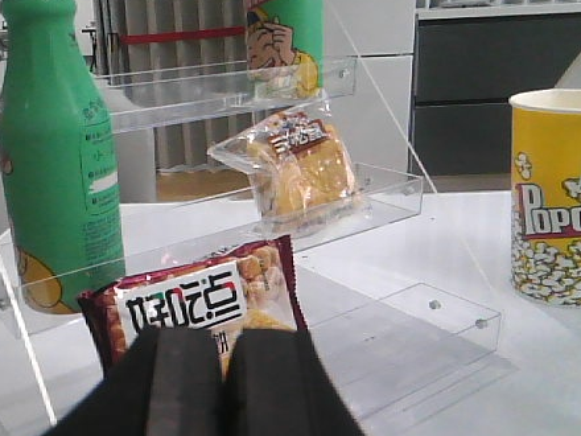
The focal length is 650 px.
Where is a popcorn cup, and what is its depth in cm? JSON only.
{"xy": [569, 204], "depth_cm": 54.4}
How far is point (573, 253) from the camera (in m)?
0.559
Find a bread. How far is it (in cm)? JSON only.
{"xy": [299, 171], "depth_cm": 48.6}
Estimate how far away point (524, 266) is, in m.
0.595
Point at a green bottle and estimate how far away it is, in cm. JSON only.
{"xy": [56, 164], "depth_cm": 35.9}
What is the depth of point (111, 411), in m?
0.086
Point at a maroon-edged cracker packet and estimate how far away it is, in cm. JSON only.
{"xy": [201, 303], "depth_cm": 37.7}
